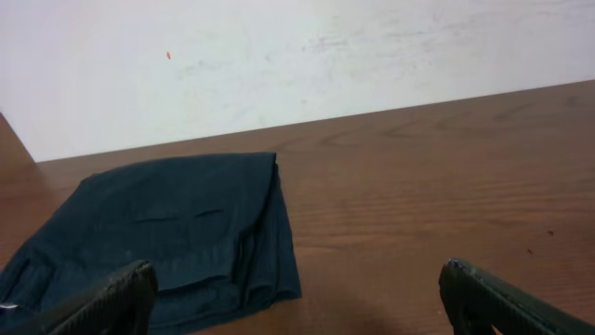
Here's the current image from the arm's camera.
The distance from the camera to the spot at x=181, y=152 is 0.57 m.
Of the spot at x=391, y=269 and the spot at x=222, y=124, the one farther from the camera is the spot at x=222, y=124.
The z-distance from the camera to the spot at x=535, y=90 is 0.59 m.
